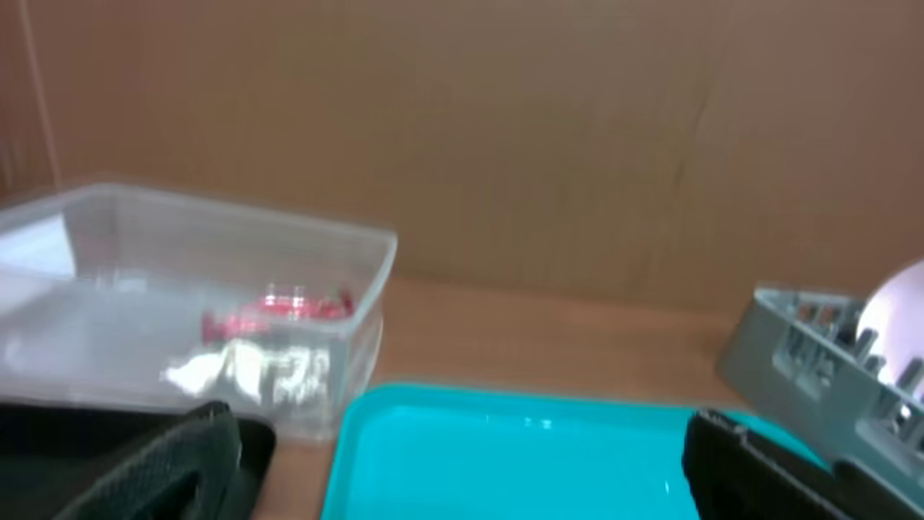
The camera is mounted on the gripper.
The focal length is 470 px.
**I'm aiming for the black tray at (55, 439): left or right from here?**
left

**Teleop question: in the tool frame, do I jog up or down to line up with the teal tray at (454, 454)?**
down

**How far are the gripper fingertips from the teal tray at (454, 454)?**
29cm

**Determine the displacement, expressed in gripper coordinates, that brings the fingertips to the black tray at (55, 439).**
left 26cm, down 16cm and forward 14cm

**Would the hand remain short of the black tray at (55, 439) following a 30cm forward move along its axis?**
no

